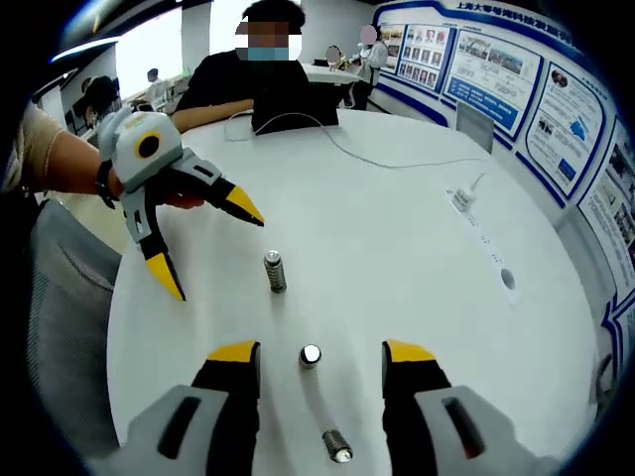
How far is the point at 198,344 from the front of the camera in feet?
0.540

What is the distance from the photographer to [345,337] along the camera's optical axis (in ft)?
0.616

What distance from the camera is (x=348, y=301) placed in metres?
0.212

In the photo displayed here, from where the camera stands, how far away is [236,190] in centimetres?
19.5

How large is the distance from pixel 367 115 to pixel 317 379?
0.738 meters

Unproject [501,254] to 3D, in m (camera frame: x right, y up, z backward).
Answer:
(0.331, -0.018, -0.278)

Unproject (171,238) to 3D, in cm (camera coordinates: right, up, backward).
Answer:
(-20.9, 0.8, -23.7)

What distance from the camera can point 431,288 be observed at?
0.228 m

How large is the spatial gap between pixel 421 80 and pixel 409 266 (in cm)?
324.6

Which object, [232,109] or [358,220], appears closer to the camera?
[358,220]

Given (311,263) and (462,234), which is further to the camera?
(462,234)

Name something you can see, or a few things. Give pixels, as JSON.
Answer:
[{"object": "seated person", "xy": [259, 85]}]

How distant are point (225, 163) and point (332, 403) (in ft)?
1.353

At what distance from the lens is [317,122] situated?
0.483 metres

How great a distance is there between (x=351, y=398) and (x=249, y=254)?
190mm

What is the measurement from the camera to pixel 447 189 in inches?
14.59

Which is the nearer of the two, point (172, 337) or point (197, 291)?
point (172, 337)

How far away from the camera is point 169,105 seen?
2333 mm
